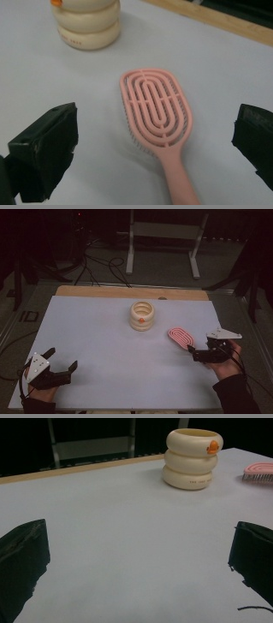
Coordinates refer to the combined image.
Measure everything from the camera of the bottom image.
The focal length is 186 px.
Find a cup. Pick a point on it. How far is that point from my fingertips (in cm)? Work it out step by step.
Where the fingertips would meet: at (137, 533), depth ≈ 11.4 cm
Cup: at (192, 458), depth ≈ 33.2 cm
Forward = object depth − fingertip depth = 33.2 − 11.4 = 21.8 cm
Right of the fingertips ≈ 11.7 cm
Down from the fingertips ≈ -12.0 cm
Total distance = √(forward² + right² + down²) = √(21.8² + 11.7² + (-12.0)²) = 27.5 cm
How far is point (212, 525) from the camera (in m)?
0.276
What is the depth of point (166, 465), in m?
0.379
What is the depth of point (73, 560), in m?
0.217
